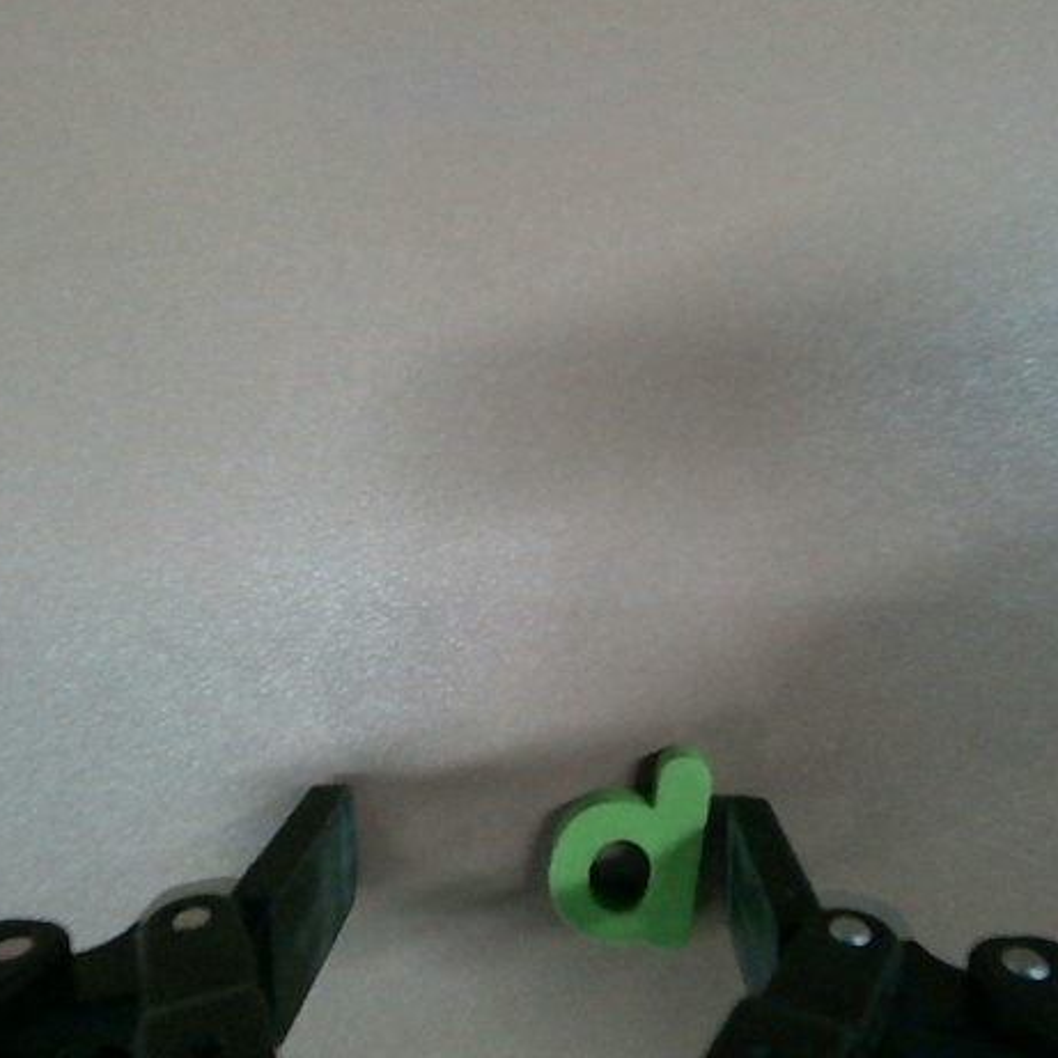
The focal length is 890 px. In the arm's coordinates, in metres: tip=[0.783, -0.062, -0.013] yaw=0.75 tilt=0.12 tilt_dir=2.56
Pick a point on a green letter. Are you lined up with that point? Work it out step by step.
Green letter: at (634, 859)
Where the gripper would land: (538, 853)
Gap right in the image: about 0.018 m
Gap up in the image: about 0.003 m
Image right, in the arm's axes = (cos(yaw), sin(yaw)) = (cos(0.75), sin(0.75)) = (0.732, 0.682)
Image up, in the arm's axes = (-sin(yaw), cos(yaw)) = (-0.682, 0.732)
Move = gap right * image right + gap up * image up = 0.018 * (0.732, 0.682) + 0.003 * (-0.682, 0.732) = (0.011, 0.014) m
Goal = tip + move = (0.783, -0.062) + (0.011, 0.014) = (0.794, -0.048) m
Length of the move = sqrt(0.011^2 + 0.014^2) = 0.018 m
Lined up (within 0.02 m)? 0.018 < 0.02, so yes
